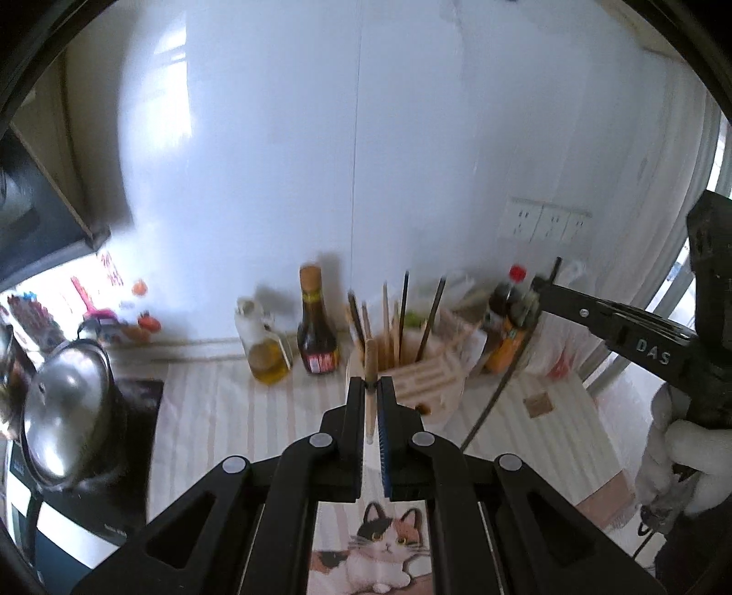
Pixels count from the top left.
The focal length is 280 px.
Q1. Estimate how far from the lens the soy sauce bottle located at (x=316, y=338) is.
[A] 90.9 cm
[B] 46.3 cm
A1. B

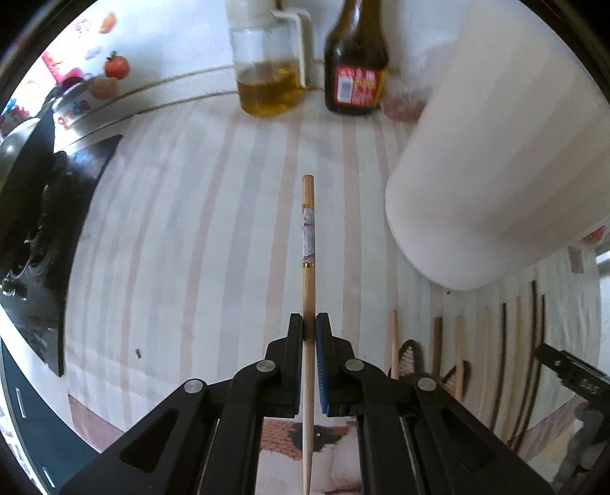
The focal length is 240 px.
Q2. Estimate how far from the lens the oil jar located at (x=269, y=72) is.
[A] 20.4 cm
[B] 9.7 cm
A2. A

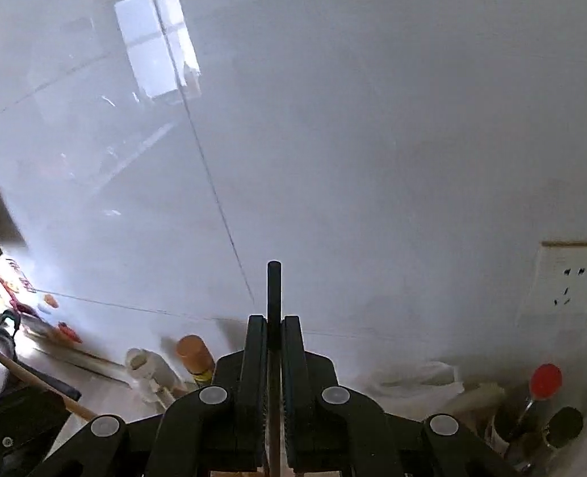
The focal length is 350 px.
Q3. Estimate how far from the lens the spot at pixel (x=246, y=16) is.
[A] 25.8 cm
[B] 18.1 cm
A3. B

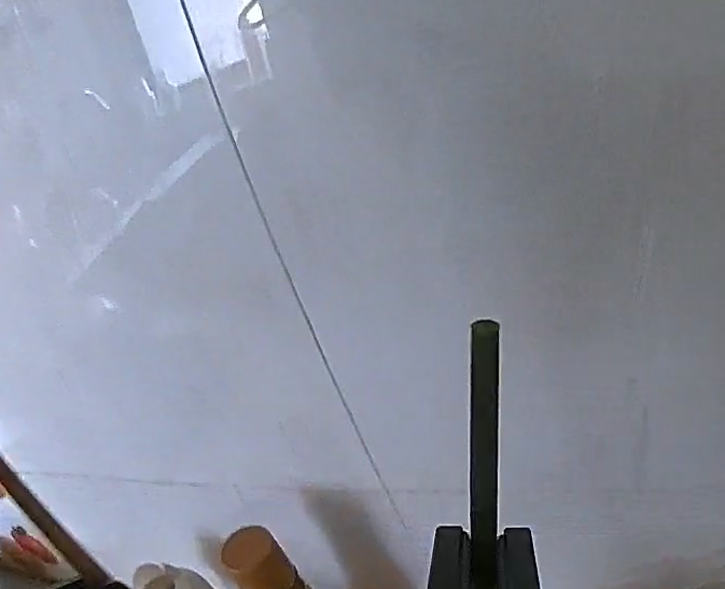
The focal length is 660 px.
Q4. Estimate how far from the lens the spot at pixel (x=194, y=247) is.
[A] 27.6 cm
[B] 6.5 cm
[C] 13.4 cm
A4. A

